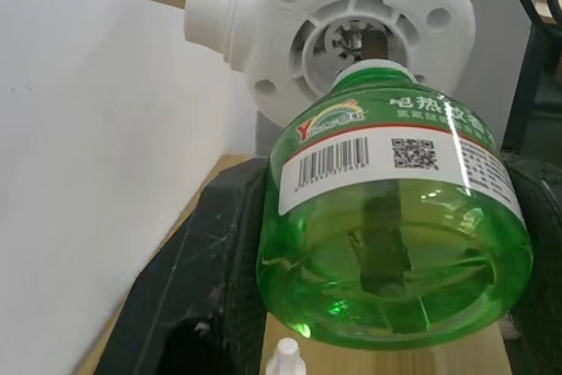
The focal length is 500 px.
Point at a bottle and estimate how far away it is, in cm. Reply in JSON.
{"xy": [395, 243], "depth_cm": 6.8}
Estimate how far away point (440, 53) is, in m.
0.13
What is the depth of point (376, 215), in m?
0.07
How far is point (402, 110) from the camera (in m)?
0.08
